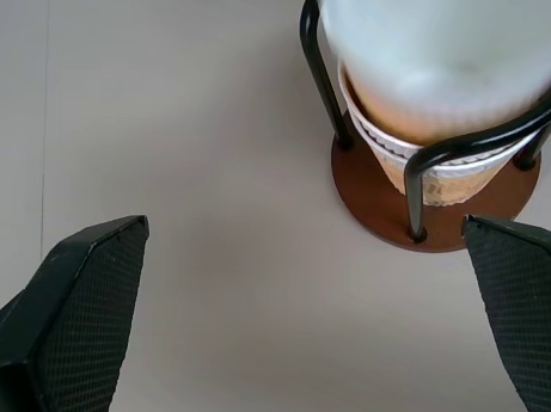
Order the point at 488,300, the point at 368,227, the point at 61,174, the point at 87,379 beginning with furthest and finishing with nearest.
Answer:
the point at 61,174, the point at 368,227, the point at 488,300, the point at 87,379

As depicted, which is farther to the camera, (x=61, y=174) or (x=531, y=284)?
(x=61, y=174)

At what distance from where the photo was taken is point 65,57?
1.122 feet

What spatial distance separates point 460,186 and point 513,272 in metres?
0.116

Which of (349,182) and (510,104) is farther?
(349,182)

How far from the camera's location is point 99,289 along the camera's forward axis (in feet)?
0.245

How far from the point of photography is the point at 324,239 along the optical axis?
0.853ft

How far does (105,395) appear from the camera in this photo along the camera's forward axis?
0.077 metres

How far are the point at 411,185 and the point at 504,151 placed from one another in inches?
1.22

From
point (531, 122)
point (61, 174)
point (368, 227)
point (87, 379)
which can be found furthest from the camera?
point (61, 174)

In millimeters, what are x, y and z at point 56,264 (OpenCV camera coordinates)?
(-34, 9, 71)

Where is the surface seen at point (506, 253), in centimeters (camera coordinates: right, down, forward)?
(4.2, 0.9, 8.8)

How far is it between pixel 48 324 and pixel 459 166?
137 mm

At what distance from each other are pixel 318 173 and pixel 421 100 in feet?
0.436

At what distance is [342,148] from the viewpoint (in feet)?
0.857

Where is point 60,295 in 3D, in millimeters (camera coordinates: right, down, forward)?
(-30, 12, 64)

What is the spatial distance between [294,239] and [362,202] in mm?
42

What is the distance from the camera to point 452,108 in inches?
5.31

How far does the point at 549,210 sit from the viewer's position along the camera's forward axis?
0.234m

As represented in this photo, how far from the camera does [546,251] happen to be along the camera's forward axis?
0.076m

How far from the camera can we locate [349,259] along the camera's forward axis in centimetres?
25.4

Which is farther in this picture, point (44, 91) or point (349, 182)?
point (44, 91)

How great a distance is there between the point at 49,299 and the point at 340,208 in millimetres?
210
